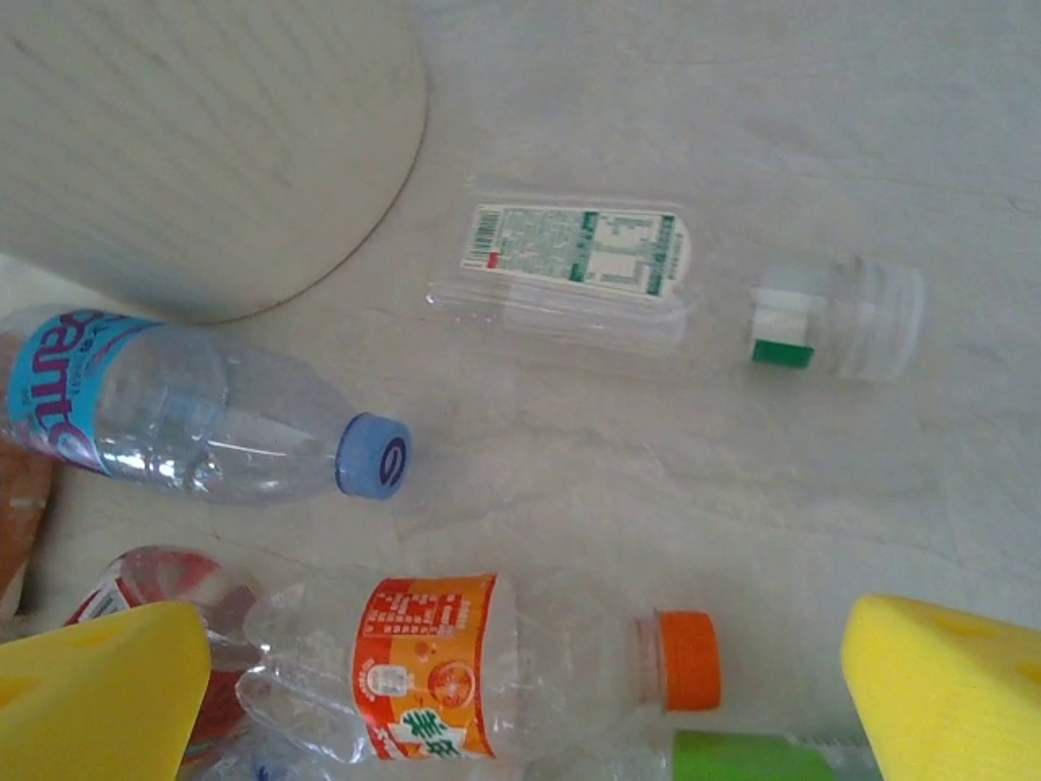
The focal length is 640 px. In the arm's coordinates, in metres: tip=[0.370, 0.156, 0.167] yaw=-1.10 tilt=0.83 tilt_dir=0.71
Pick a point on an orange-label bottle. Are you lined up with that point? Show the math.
Orange-label bottle: at (472, 659)
Where the gripper would land, going straight down: (619, 625)
Offset right in the picture ≈ -0.041 m
Offset up in the picture ≈ -0.010 m
Picture right, in the arm's axes = (cos(yaw), sin(yaw)) = (cos(-1.10), sin(-1.10)) = (0.454, -0.891)
Picture up, in the arm's axes = (-sin(yaw), cos(yaw)) = (0.891, 0.454)
Move = offset right * picture right + offset up * picture up = -0.041 * (0.454, -0.891) + (-0.010) * (0.891, 0.454) = (-0.028, 0.032) m
Goal = tip + move = (0.370, 0.156) + (-0.028, 0.032) = (0.342, 0.188) m
Distance to move = sqrt((-0.028)^2 + 0.032^2) = 0.043 m
Lined up (within 0.02 m)? 0.043 >= 0.02, so no
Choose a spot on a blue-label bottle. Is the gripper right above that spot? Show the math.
Blue-label bottle: at (147, 415)
Where the gripper would land, going straight down: (619, 625)
Offset right in the picture ≈ -0.177 m
Offset up in the picture ≈ 0.078 m
Picture right, in the arm's axes = (cos(yaw), sin(yaw)) = (cos(-1.10), sin(-1.10)) = (0.454, -0.891)
Picture up, in the arm's axes = (-sin(yaw), cos(yaw)) = (0.891, 0.454)
Move = offset right * picture right + offset up * picture up = -0.177 * (0.454, -0.891) + 0.078 * (0.891, 0.454) = (-0.011, 0.193) m
Goal = tip + move = (0.370, 0.156) + (-0.011, 0.193) = (0.359, 0.349) m
Distance to move = sqrt((-0.011)^2 + 0.193^2) = 0.193 m
Lined up (within 0.02 m)? 0.193 >= 0.02, so no
